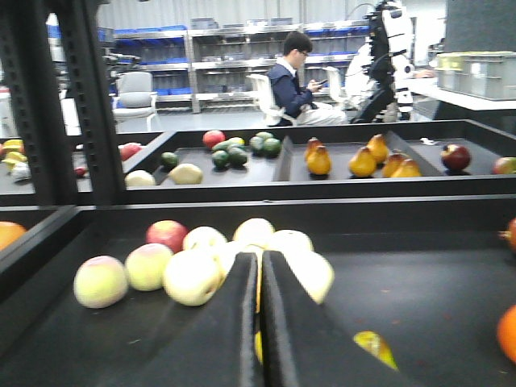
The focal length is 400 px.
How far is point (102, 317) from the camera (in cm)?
60.7
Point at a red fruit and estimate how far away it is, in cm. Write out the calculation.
Location: (212, 137)
Edge pixels: (204, 142), (221, 132)
Size in pixels = √((221 − 204)² + (142 − 132)²) = 20 px
True size ≈ 7.9 cm
Depth = focal length × true size ÷ size in pixels = 400 × 7.9 ÷ 20 = 158.0 cm
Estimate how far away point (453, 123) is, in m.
1.545
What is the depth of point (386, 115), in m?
2.555
